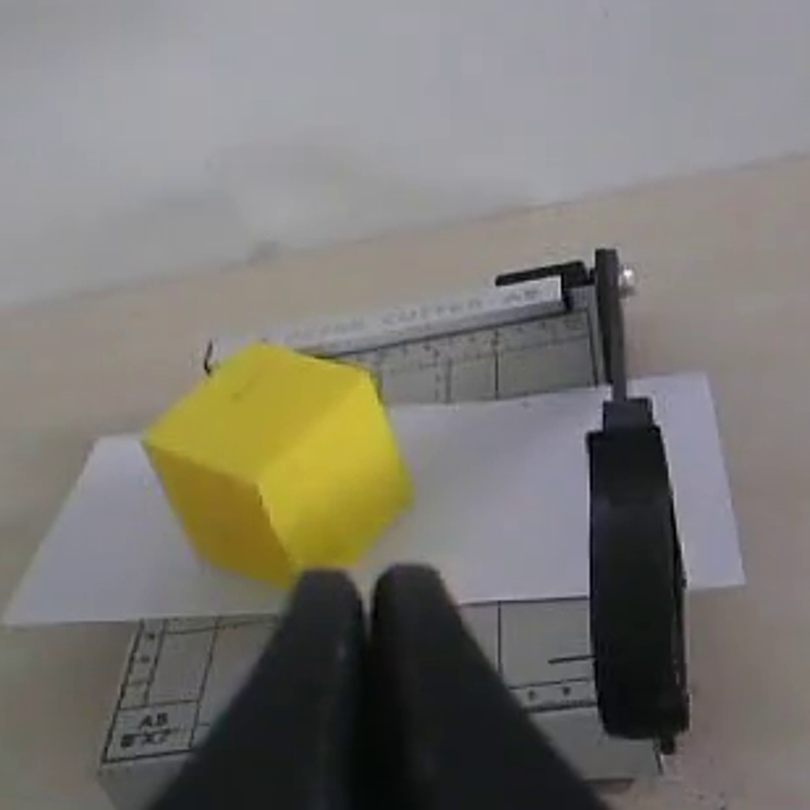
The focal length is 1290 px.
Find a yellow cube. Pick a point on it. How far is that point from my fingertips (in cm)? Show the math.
Where the fingertips would meet: pixel (367, 657), depth: about 12.0 cm
Yellow cube: pixel (281, 473), depth: about 42.5 cm
Forward = object depth - fingertip depth = 42.5 - 12.0 = 30.5 cm
Right of the fingertips: about -3.0 cm
Down from the fingertips: about 2.0 cm
Distance = sqrt(forward^2 + right^2 + down^2) = sqrt(30.5^2 + (-3.0)^2 + 2.0^2) = 30.7 cm
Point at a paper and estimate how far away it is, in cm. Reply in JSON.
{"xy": [496, 515], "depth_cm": 46.3}
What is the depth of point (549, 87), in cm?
66.3
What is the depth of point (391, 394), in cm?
54.3
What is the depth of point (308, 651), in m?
0.098
